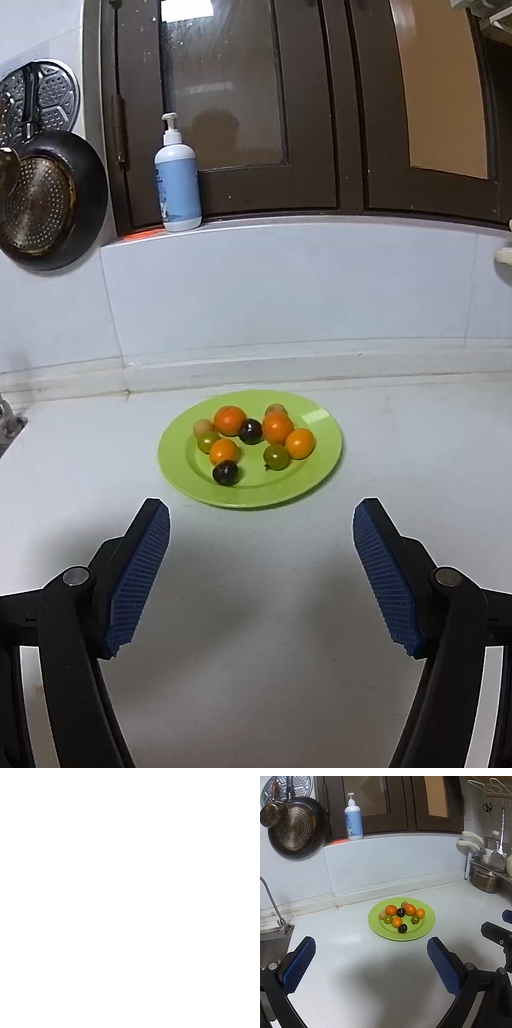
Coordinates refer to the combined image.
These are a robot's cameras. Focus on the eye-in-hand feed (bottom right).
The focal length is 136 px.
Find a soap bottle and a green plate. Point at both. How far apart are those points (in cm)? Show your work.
Soap bottle: pixel (353, 819), depth: about 41.8 cm
Green plate: pixel (428, 925), depth: about 37.8 cm
Difference in the image plane: about 42.9 cm
Depth difference = 41.8 - 37.8 = 4.0 cm
Straight-line distance = sqrt(difference in the image plane^2 + depth difference^2) = sqrt(42.9^2 + 4.0^2) = 43.1 cm
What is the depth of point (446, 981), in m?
0.064
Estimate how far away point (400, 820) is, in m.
0.511
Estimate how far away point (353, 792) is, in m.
0.423
